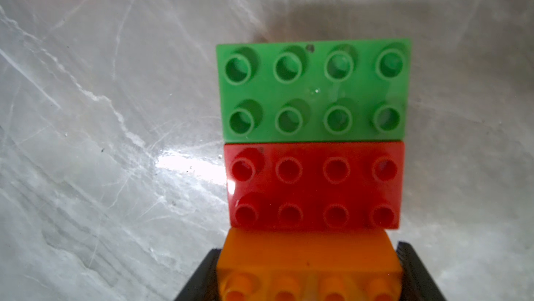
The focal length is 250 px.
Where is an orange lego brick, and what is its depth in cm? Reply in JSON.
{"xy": [305, 258], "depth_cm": 8.4}
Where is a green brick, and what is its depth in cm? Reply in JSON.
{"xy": [313, 90], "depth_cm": 8.2}
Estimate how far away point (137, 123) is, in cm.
13.0
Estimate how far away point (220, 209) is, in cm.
13.7
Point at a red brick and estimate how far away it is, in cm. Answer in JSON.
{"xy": [315, 185], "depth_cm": 8.7}
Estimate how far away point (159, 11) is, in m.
0.12
